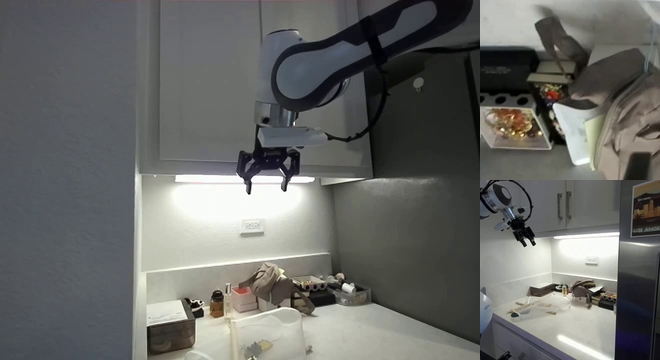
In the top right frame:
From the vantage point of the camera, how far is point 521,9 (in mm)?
683

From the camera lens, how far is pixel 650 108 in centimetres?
56.9

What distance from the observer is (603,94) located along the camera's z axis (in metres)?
0.582

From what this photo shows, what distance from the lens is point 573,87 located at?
0.620m

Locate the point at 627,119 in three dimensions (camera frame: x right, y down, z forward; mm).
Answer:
(70, 37, 568)

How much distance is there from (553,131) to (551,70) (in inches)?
4.93

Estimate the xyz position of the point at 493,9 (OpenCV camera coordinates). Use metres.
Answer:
(-0.103, -0.113, 0.698)

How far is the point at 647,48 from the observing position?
663mm

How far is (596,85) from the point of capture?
1.938 ft

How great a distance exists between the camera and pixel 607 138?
59.9cm

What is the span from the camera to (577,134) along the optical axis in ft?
2.348

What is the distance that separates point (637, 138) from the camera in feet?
1.954

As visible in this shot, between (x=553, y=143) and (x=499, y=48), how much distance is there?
0.183 meters

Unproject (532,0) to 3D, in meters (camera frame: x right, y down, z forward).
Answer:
(-0.047, -0.123, 0.666)
